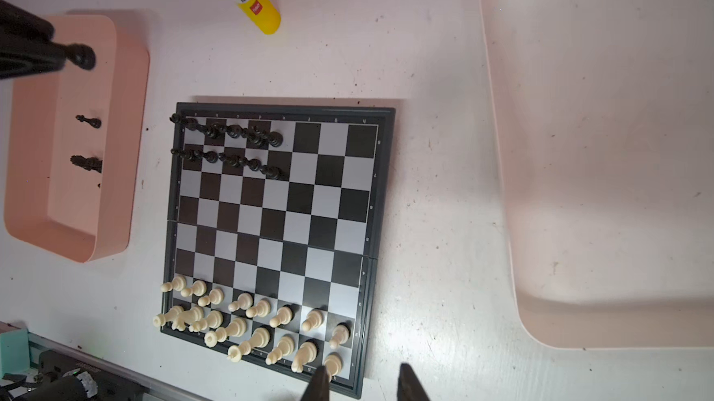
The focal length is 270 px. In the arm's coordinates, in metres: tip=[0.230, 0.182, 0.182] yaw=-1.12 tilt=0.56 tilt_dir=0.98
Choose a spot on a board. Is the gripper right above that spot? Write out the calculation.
Board: pixel (280, 239)
Spot straight below the gripper: (412, 282)
Error right in the picture ≈ -0.127 m
Error up in the picture ≈ 0.038 m
Picture right, in the arm's axes = (cos(yaw), sin(yaw)) = (cos(-1.12), sin(-1.12)) = (0.436, -0.900)
Picture up, in the arm's axes = (-sin(yaw), cos(yaw)) = (0.900, 0.436)
Move = error right × picture right + error up × picture up = -0.127 × (0.436, -0.900) + 0.038 × (0.900, 0.436) = (-0.021, 0.131) m
Target = tip + move = (0.230, 0.182) + (-0.021, 0.131) = (0.209, 0.313) m
Length of the move = √((-0.021)² + 0.131²) = 0.133 m
Lined up (within 0.02 m)? 0.133 ≥ 0.02, so no
